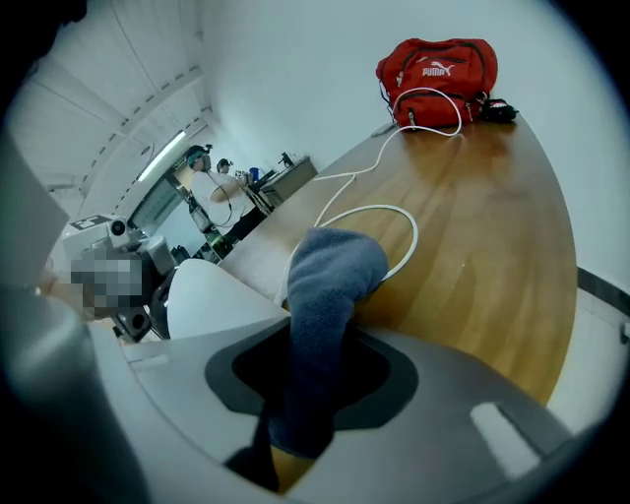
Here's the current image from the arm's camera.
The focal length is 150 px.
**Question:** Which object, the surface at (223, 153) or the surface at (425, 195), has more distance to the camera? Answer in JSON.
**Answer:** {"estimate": "surface at (223, 153)"}

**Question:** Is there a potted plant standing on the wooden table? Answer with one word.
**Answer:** No

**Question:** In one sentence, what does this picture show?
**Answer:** It shows a wide-angle view from your gripper as it holds a bluish cloth over a wooden table with a red bag and a white cable on it, while people stand in the room beyond.

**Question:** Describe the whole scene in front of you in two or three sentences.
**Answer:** A grey-blue cloth is held in the gripper above a wooden table, with a white cable looping across the tabletop. A red Puma bag sits at the far end of the table against a pale wall. To the left, people are standing in a bright room with a white ceiling and a long light.

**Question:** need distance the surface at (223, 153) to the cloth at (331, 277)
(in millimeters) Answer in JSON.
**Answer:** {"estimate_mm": 4194}

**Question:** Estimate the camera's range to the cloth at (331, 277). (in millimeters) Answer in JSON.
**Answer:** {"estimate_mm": 95}

